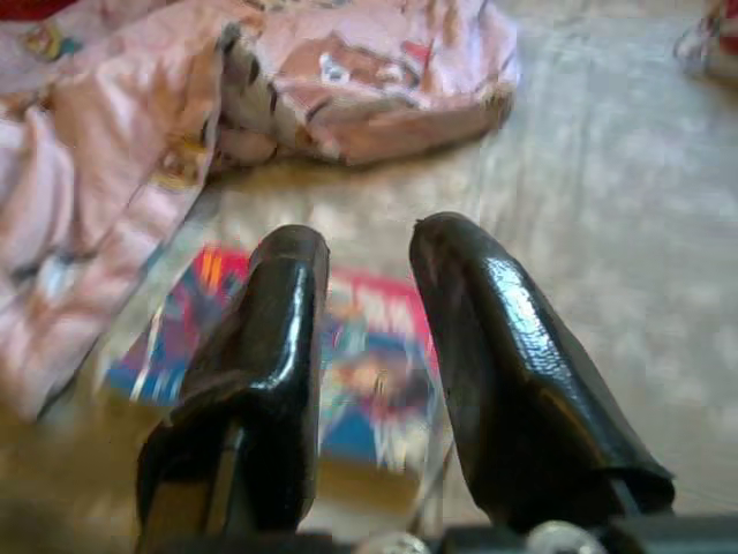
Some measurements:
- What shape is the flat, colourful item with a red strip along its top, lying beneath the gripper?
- Rectangular
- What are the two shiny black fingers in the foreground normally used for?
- They are used for gripping and picking up objects.
- is the camera less than 2 inches away from the spot at pixel (x=610, y=410)
- No
- Find the distance between the spot at pixel (x=547, y=188) and the camera.
- 18.9 inches
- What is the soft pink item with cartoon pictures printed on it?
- A piece of fabric
- is the book at (x=346, y=369) closer than 16 inches to the camera
- Yes
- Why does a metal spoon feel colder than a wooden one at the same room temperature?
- Metal conducts heat away from your hand faster than wood does.
